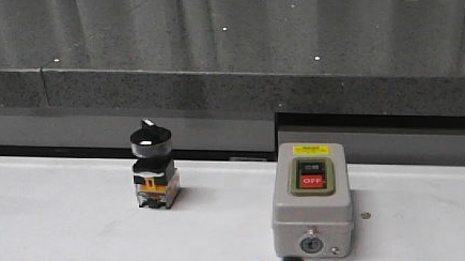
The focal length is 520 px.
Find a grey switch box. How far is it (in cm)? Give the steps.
Location: (311, 201)
Edge pixels: (273, 200), (352, 200)
Apparent span = 352 - 273 = 79 px
Physical span ≈ 5.8 cm
Depth = focal length · physical span / apparent span = 520 · 5.8 / 79 = 38.2 cm
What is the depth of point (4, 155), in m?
0.562
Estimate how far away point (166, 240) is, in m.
0.427
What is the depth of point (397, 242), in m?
0.419
